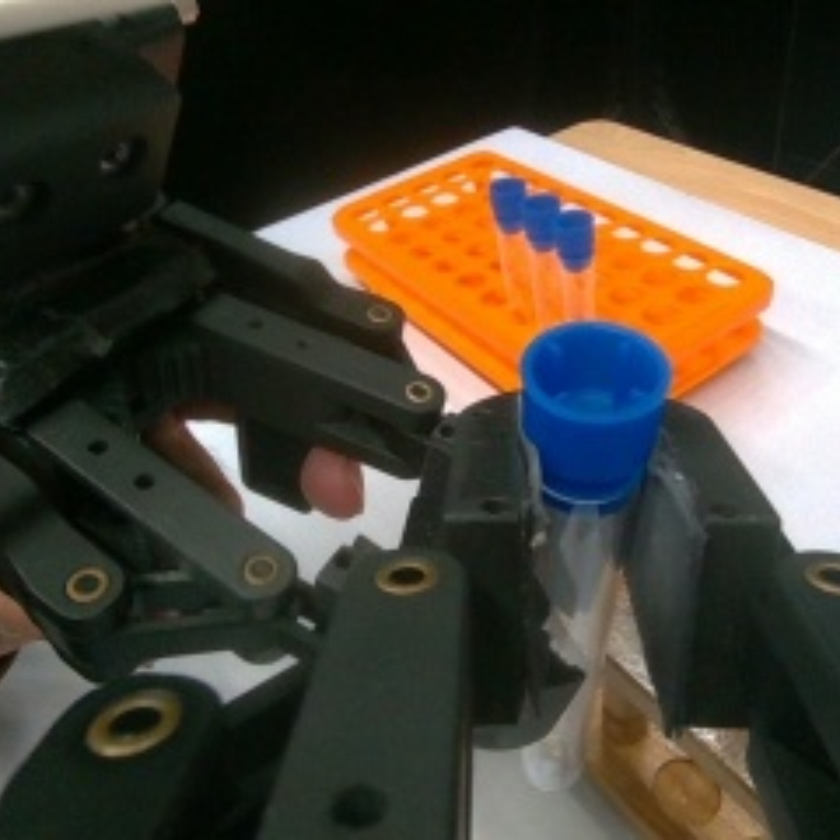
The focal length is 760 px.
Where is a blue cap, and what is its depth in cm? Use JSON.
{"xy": [593, 362], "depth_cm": 7.3}
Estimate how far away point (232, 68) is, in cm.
105.8
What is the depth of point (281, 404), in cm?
15.0
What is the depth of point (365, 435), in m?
0.153
